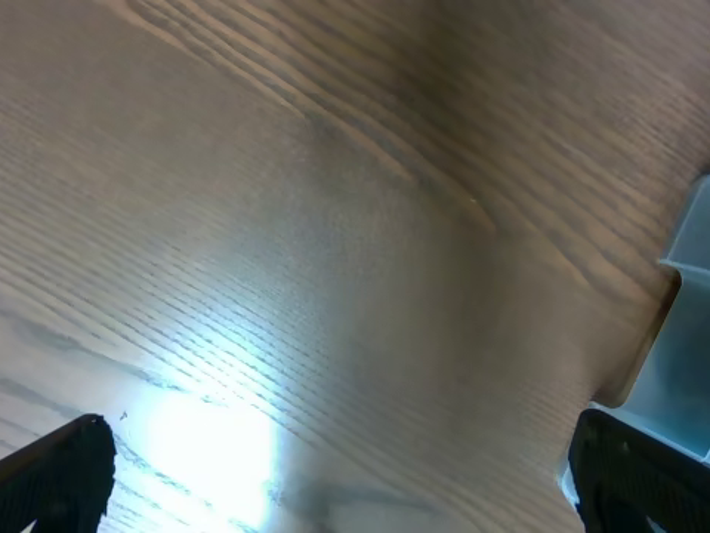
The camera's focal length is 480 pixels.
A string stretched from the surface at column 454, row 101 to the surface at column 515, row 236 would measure 9.4 centimetres.
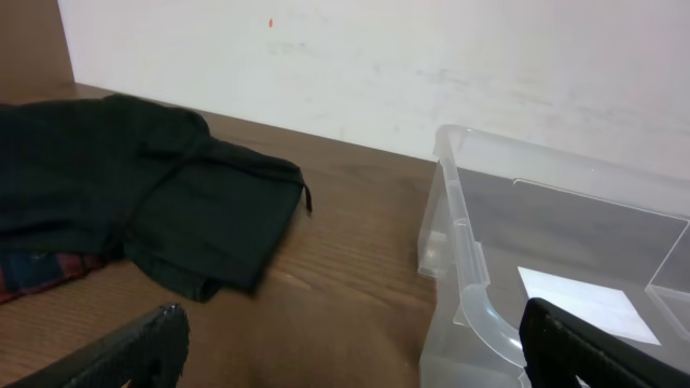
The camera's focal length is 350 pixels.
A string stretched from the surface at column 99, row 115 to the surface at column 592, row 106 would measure 66.3 centimetres.
